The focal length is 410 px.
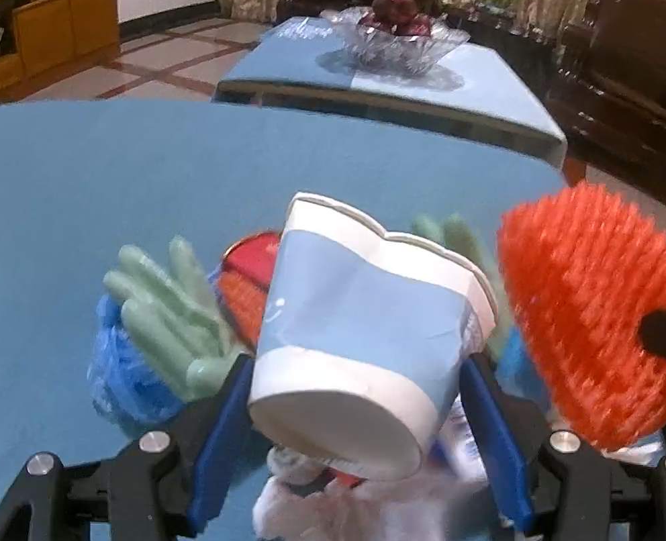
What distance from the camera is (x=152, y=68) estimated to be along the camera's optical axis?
7.007ft

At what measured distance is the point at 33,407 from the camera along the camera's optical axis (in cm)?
20.4

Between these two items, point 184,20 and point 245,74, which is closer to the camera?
point 245,74

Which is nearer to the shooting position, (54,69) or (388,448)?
(388,448)

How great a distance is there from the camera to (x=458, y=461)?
0.519 feet

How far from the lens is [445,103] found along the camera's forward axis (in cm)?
58.6

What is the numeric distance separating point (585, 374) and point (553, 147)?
577 millimetres

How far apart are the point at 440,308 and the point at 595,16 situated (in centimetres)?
261.4

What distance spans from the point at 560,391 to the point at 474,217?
259mm

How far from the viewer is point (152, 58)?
2.286m

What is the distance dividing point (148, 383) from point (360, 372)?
0.470 ft

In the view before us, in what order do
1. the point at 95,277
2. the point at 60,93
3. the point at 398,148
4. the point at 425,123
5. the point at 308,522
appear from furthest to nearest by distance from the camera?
1. the point at 60,93
2. the point at 425,123
3. the point at 398,148
4. the point at 95,277
5. the point at 308,522

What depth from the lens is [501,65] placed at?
2.812 feet

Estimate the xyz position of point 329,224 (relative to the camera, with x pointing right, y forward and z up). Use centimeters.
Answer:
(-0.1, 13.3, 1.5)

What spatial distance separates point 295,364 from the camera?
0.098m

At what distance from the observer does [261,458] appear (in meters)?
0.206

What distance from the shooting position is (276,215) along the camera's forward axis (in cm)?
35.4

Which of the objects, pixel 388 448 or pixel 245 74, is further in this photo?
pixel 245 74

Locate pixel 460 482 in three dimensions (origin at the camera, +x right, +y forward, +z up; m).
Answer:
(0.054, 0.156, -0.092)

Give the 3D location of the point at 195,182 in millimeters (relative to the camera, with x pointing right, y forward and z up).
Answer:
(-135, 382, 85)

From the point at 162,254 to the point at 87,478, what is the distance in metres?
0.264

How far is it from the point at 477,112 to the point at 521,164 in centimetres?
15.7

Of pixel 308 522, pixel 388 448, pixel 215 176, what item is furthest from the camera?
pixel 215 176
